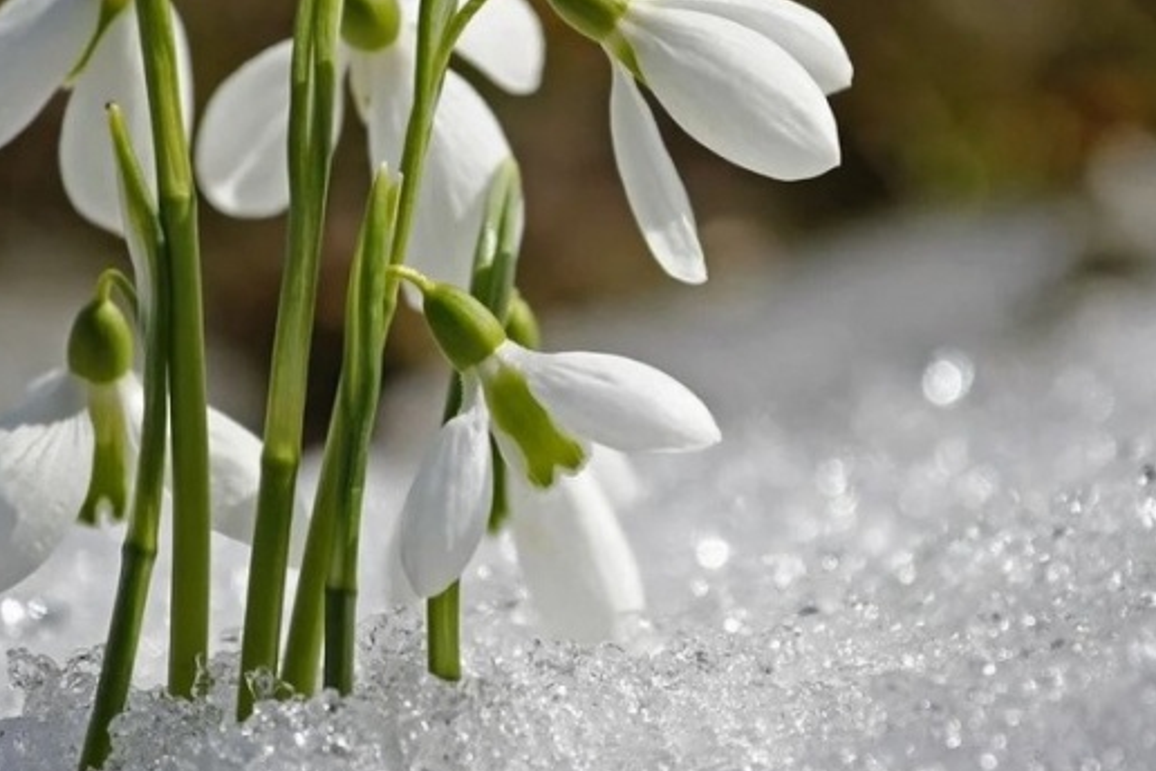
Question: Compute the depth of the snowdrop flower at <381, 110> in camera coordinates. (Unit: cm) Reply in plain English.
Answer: It's 33.9 cm away.

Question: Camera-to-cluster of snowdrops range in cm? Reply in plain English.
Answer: Close to 32.7 cm.

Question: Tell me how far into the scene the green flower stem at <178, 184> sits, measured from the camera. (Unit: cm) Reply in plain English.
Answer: Approximately 31.9 cm.

